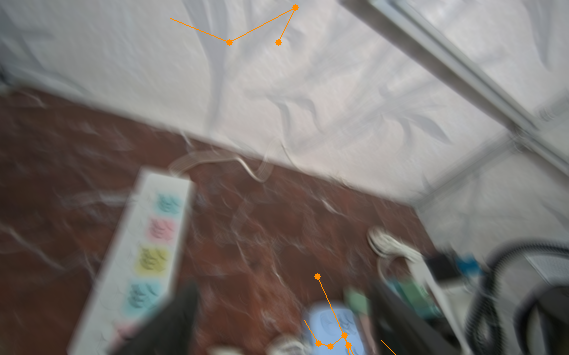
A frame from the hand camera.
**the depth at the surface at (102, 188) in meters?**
0.325 metres

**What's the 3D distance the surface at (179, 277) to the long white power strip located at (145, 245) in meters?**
0.067 metres

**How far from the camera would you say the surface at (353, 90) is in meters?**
0.477 metres

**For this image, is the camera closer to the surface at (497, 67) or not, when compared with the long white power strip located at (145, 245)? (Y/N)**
N

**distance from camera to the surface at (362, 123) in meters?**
0.546 metres

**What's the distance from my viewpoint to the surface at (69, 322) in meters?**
0.228 metres

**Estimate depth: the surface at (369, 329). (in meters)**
0.339 metres

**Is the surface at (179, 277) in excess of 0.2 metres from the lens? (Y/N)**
Y

